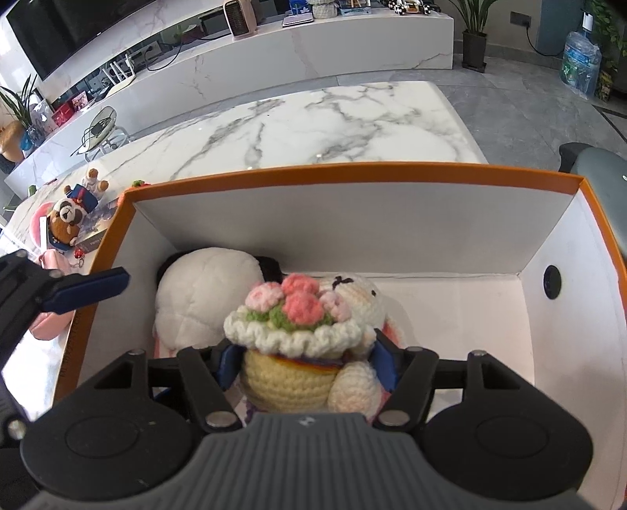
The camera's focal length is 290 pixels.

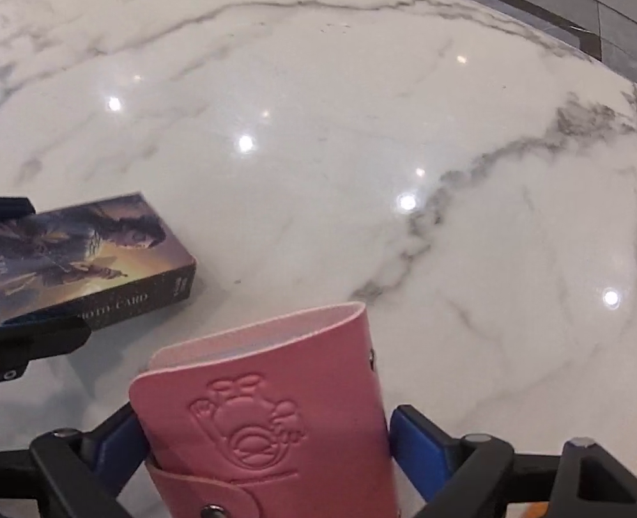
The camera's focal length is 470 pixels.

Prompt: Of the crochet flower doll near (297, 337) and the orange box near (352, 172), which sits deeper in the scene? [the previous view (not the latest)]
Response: the orange box

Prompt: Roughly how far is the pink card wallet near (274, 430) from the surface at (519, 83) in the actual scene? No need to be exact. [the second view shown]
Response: 0.29 metres

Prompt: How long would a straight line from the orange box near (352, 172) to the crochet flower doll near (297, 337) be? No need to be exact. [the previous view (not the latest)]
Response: 0.08 metres

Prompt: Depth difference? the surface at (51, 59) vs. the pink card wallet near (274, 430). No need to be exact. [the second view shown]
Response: 0.19 metres

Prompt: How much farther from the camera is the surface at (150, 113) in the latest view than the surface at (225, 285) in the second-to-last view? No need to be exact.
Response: 0.10 metres

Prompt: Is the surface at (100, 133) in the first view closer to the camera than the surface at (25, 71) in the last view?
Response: nope

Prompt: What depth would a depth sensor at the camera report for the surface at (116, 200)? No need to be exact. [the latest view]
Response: 0.21 metres

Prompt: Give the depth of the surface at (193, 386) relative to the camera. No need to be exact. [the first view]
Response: 0.07 metres

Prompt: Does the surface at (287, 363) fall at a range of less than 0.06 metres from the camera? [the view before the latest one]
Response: nope

